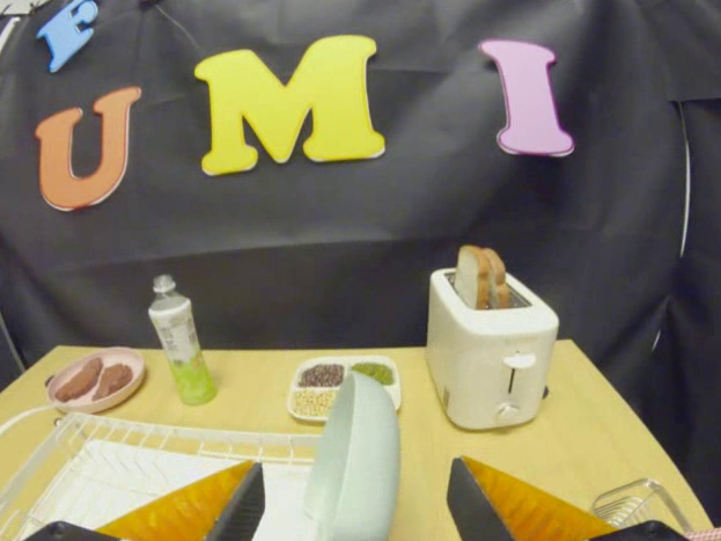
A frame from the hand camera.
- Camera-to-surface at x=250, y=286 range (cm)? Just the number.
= 72.3
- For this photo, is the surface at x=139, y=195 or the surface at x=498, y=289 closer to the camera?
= surface at x=498, y=289
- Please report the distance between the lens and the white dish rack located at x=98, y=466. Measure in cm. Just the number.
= 31.2
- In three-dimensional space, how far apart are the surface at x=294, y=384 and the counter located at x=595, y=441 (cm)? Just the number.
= 44.1
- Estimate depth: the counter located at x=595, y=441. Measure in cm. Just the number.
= 35.5
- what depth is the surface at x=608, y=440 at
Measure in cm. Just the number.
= 35.2
